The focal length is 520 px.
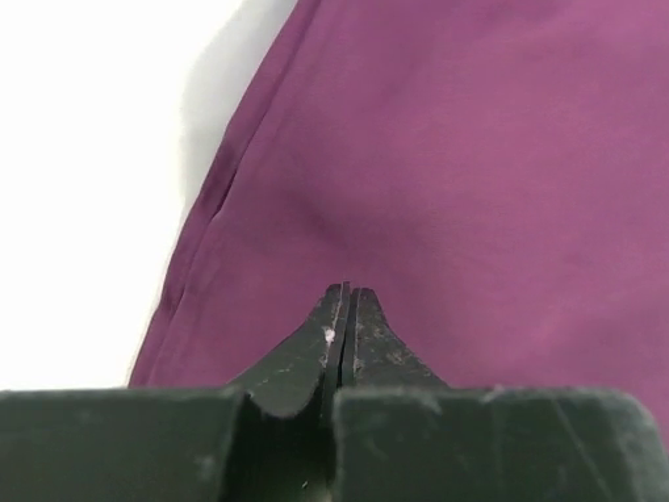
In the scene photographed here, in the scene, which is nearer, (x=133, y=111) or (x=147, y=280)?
(x=133, y=111)

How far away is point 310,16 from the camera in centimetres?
16.7

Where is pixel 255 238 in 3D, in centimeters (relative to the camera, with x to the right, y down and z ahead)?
(-2.7, -0.4, 18.3)

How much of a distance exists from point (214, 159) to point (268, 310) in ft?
0.192

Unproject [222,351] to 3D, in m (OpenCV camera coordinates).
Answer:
(-0.042, 0.038, 0.201)

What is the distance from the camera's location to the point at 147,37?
0.156m

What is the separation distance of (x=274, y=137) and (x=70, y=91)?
0.060 m

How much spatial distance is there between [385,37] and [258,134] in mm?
53

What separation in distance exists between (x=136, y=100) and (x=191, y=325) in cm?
8.2

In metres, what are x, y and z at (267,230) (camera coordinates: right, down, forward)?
(-0.023, -0.007, 0.182)

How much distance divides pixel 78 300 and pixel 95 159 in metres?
0.049

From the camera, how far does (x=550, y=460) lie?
30mm

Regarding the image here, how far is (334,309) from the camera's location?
0.394 ft

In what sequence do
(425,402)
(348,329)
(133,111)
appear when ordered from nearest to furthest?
(425,402)
(348,329)
(133,111)

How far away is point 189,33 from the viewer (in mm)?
160

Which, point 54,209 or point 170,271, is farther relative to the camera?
point 170,271

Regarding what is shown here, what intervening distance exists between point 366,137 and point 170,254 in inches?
3.17

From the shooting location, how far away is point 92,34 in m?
0.150

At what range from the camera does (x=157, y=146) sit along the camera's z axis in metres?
0.170

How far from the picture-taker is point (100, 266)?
179mm

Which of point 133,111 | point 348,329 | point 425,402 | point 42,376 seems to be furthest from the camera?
point 42,376

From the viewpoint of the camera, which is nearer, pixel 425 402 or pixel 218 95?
pixel 425 402

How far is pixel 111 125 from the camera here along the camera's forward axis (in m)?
0.162
